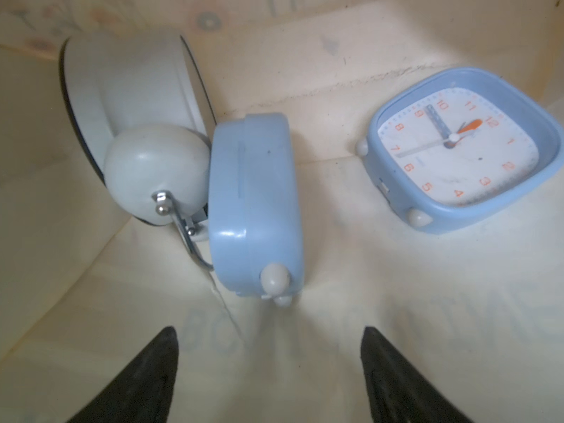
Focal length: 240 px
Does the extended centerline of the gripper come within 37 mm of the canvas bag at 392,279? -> nope
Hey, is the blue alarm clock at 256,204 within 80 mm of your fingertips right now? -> yep
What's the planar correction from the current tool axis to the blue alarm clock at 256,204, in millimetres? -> 7 mm to the left and 40 mm up
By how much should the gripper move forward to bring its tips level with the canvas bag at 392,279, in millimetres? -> approximately 59 mm
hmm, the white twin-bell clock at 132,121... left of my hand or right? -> left
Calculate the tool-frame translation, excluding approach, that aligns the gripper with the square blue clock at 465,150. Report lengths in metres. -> 0.123 m to the right and 0.051 m up
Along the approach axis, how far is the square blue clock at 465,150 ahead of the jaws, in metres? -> approximately 0.088 m
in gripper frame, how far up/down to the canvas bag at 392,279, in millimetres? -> 22 mm down
